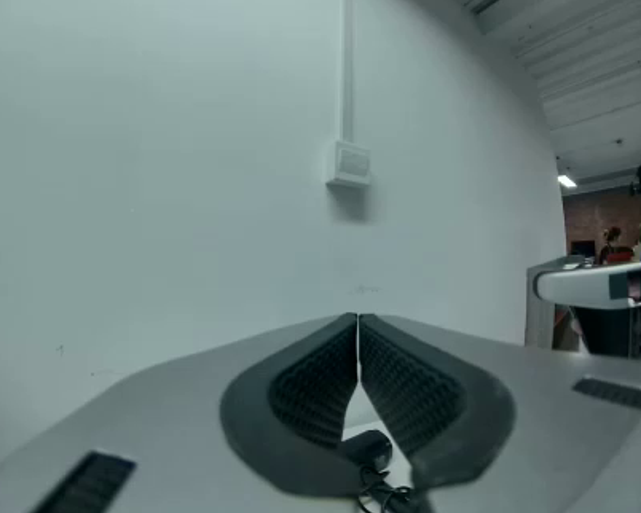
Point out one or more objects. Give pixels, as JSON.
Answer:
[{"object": "small black hair dryer", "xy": [365, 443]}]

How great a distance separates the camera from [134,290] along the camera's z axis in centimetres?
34.8

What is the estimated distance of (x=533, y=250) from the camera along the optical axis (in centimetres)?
96.7

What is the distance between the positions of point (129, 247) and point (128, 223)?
0.123 feet

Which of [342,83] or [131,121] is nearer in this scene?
[131,121]

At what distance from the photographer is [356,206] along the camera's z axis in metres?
0.504

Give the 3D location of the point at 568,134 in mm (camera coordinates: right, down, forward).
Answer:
(3236, -1403, 1892)

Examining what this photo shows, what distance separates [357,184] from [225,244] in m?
0.273

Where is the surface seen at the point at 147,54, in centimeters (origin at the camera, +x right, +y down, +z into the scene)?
(-34.0, -34.7, 29.9)

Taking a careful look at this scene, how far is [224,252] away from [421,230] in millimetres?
471

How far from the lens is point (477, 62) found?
0.759m

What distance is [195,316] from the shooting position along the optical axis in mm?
390

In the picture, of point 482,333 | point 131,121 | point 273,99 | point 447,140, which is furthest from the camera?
point 482,333

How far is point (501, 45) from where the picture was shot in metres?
0.947

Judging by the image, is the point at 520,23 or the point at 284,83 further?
the point at 520,23

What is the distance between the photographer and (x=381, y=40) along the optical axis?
510mm

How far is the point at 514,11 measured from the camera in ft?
2.056

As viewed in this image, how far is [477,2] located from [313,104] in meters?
1.503
